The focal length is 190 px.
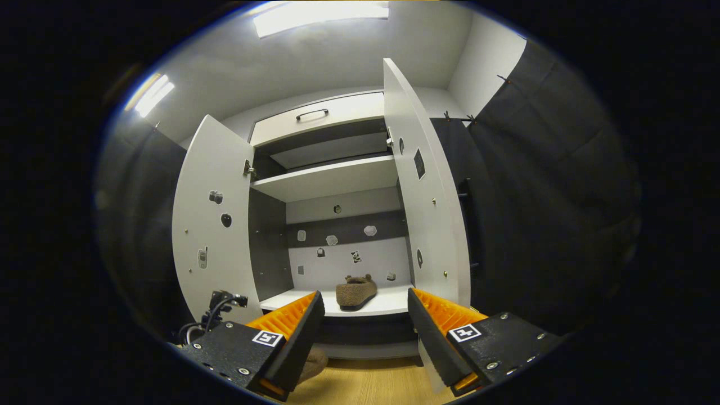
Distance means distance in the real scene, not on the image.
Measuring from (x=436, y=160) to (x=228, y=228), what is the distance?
1.669ft

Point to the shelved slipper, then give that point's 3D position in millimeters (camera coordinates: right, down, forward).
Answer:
(355,292), at (-13, 249, 412)

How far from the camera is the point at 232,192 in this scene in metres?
0.430

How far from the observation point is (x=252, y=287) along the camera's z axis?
0.422 metres

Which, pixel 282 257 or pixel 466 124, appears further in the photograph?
pixel 466 124

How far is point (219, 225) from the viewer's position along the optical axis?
1.176 feet

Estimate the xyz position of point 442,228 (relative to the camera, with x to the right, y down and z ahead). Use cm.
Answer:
(9.2, 2.8, 18.8)

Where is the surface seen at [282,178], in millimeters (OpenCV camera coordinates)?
(-253, -103, 532)

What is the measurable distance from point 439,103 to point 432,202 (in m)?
2.074

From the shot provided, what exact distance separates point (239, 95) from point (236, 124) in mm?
470

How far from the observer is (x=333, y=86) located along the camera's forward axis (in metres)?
1.671

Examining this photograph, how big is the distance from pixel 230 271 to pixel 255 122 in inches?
26.40

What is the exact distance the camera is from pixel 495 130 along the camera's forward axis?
782 mm

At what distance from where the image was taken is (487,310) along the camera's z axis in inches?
25.52

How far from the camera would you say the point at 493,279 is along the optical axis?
0.693 m

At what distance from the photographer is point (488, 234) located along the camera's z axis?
772mm

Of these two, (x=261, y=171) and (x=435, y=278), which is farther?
(x=261, y=171)

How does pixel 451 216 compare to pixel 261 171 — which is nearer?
pixel 451 216

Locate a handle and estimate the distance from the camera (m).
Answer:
[312,112], 0.554 m
